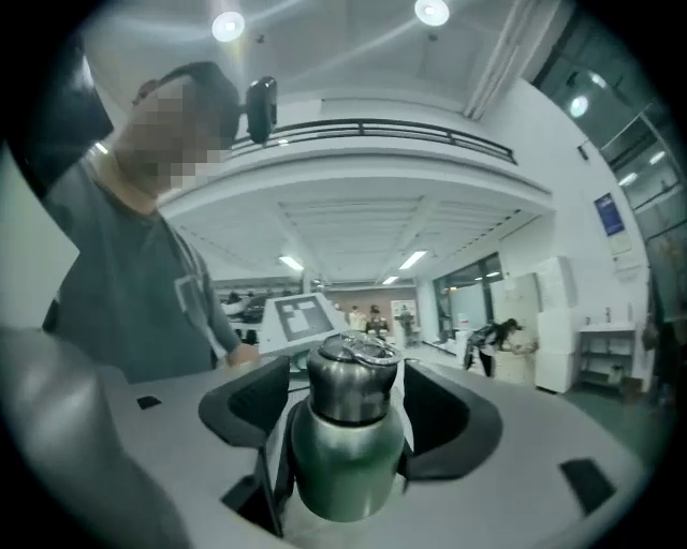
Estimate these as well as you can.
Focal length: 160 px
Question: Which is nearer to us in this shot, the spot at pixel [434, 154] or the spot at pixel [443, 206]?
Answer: the spot at pixel [434, 154]

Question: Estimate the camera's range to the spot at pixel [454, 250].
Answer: 3.76 m

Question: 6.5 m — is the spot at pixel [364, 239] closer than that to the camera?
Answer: yes

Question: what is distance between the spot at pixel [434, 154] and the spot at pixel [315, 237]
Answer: 2.27 m

